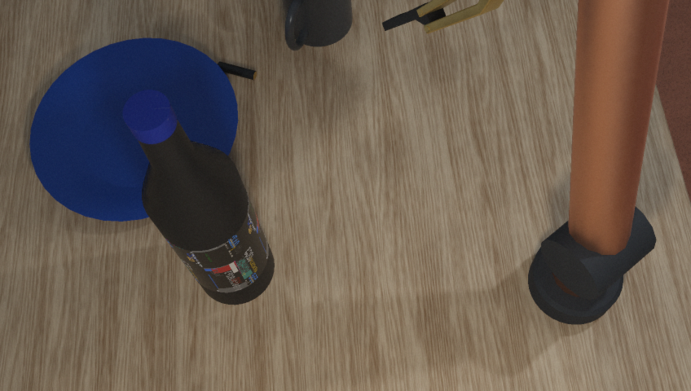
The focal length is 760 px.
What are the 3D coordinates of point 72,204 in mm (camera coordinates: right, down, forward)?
(-275, 9, 759)

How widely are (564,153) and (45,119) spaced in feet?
1.796

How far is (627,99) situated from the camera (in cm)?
45.1

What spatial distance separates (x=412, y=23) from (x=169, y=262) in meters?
0.378

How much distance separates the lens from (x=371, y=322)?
0.716m

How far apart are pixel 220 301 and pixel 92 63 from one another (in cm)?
31.2

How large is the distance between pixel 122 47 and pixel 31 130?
13.4 cm

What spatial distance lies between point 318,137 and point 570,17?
317mm

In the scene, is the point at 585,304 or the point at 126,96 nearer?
the point at 585,304

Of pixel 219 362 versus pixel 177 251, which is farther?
pixel 219 362

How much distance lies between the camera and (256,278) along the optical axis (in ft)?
2.281

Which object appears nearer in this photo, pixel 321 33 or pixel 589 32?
pixel 589 32

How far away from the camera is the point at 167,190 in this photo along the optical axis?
53.3cm

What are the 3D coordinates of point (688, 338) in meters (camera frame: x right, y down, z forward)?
(0.314, 0.131, 0.693)

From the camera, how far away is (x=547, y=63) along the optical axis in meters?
0.824

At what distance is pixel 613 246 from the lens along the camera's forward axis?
58.5 cm

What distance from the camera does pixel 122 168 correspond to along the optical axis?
0.795 m

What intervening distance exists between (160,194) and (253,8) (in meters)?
0.403

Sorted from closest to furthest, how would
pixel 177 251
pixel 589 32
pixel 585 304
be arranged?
1. pixel 589 32
2. pixel 177 251
3. pixel 585 304

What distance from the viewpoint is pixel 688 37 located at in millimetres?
1899

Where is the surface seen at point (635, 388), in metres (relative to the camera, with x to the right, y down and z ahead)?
(0.260, 0.173, 0.677)

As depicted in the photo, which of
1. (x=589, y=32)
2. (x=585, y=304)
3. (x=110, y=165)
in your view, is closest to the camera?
(x=589, y=32)

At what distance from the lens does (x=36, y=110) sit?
0.836 meters
